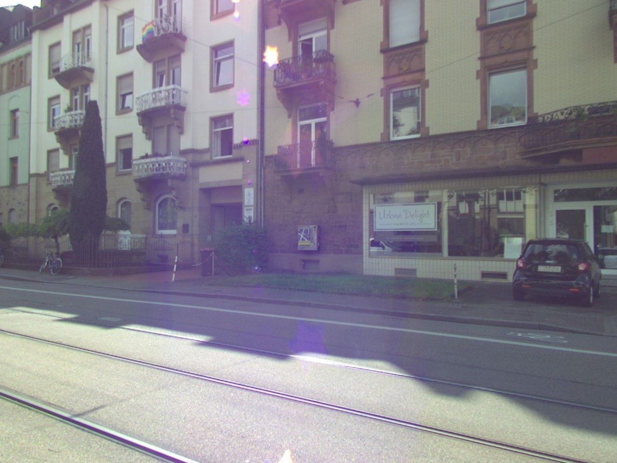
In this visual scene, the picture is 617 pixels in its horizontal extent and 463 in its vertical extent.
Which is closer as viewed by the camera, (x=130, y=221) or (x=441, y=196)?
(x=441, y=196)

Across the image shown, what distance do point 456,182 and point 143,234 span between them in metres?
16.1

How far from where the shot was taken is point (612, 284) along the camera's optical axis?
48.9 ft

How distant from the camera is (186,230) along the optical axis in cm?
2386

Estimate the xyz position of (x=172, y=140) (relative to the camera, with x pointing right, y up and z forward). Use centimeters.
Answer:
(-709, 459, 2479)

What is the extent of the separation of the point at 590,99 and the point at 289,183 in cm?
1081

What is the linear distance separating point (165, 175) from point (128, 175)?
4.55 m

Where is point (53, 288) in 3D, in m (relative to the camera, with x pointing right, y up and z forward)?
(-8.80, -1.92, 16.00)

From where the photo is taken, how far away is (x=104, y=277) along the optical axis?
1906cm

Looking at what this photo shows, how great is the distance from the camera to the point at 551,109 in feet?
54.0

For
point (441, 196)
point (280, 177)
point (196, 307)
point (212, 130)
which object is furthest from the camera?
point (212, 130)

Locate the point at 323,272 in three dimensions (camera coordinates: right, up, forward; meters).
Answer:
(0.56, -1.64, 20.33)

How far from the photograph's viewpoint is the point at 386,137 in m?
19.2

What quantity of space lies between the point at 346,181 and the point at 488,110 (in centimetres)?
560

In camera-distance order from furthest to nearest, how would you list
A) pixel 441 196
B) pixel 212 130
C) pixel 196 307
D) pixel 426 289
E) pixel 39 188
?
pixel 39 188
pixel 212 130
pixel 441 196
pixel 426 289
pixel 196 307

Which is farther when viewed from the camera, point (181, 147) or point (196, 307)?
point (181, 147)

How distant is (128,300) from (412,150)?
11.4 meters

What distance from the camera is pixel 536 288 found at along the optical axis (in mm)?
12560

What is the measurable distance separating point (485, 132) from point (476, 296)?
6.24 meters

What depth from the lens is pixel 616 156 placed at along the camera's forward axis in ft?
48.8

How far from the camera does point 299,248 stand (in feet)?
67.5

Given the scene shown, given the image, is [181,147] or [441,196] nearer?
[441,196]

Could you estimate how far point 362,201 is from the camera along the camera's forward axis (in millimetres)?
19609
